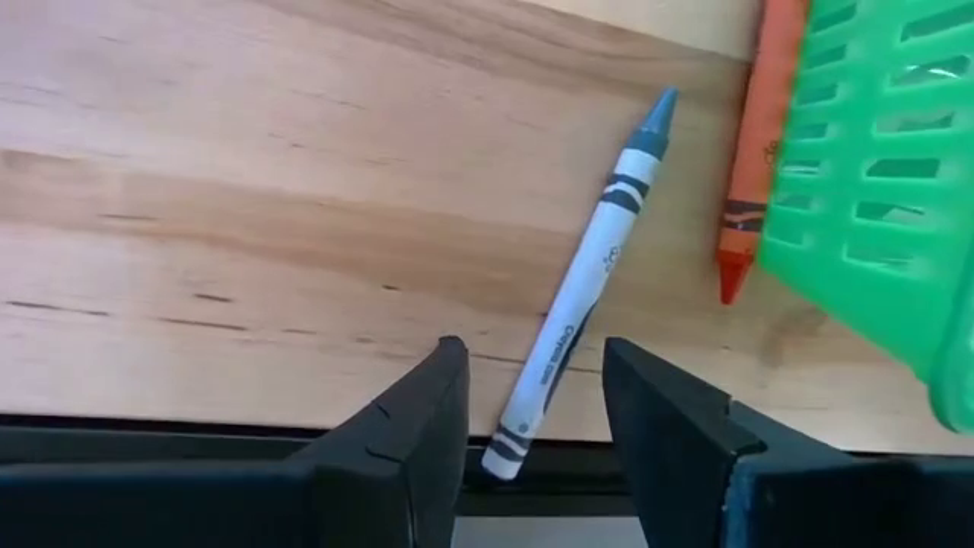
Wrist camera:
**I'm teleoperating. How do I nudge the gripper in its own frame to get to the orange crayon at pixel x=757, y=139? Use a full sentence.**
In the end effector's own frame, reaching the orange crayon at pixel x=757, y=139 takes a move of 4.6 cm to the right, 4.6 cm up and 1.4 cm forward.

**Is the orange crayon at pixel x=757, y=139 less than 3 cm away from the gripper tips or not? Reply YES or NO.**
NO.

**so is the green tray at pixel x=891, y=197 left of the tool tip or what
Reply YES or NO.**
NO.

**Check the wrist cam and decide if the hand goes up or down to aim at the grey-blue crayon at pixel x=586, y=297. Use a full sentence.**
For the fingers to point right at the grey-blue crayon at pixel x=586, y=297, the wrist-cam view says move up.

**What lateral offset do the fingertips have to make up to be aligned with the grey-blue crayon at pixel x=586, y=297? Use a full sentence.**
To line the gripper up with the grey-blue crayon at pixel x=586, y=297, it needs to move 1.0 cm to the right.

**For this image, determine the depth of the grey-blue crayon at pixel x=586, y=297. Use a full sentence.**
The depth of the grey-blue crayon at pixel x=586, y=297 is 10.9 cm.

